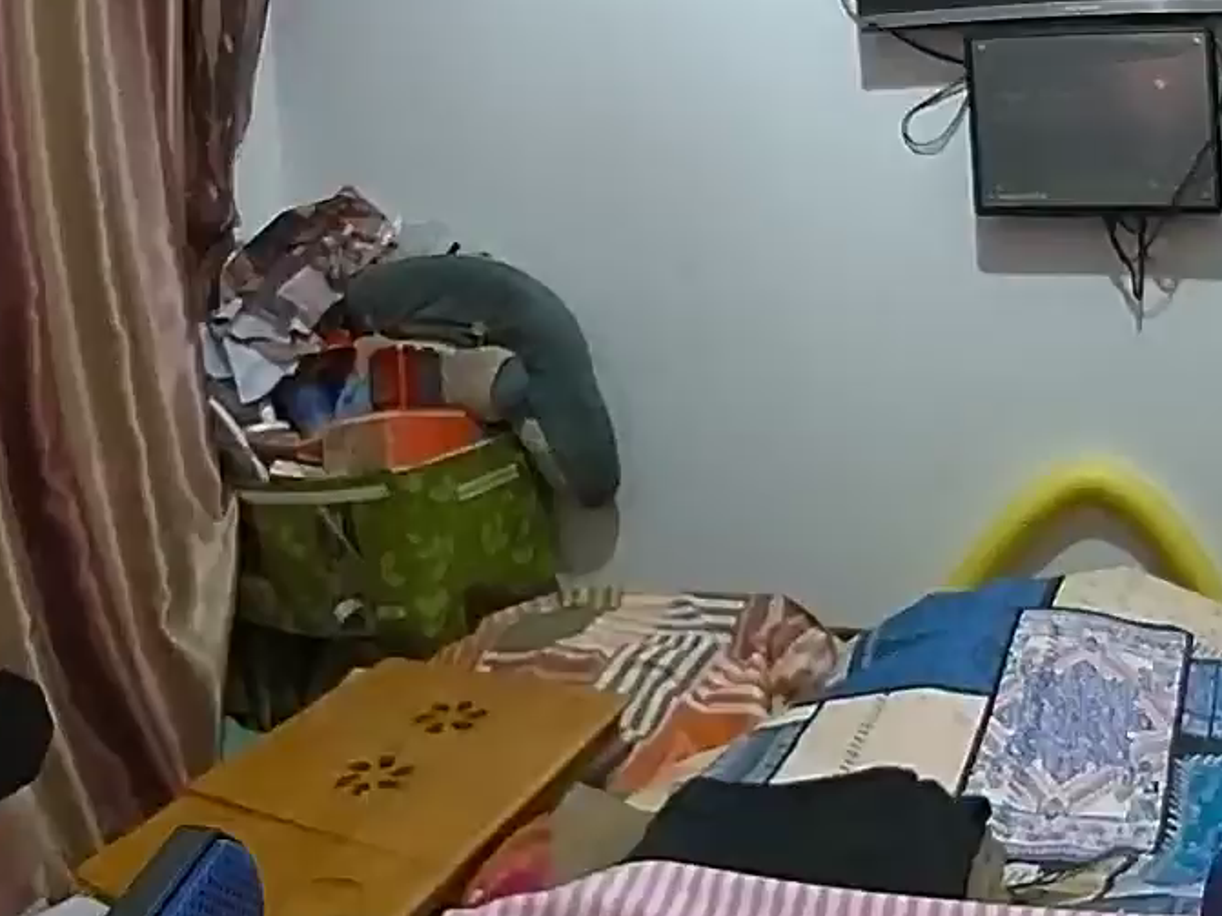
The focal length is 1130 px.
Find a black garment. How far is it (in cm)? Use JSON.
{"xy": [885, 833], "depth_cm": 74.2}
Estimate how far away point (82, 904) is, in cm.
95.0
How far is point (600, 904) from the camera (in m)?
0.660
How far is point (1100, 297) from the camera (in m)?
1.700
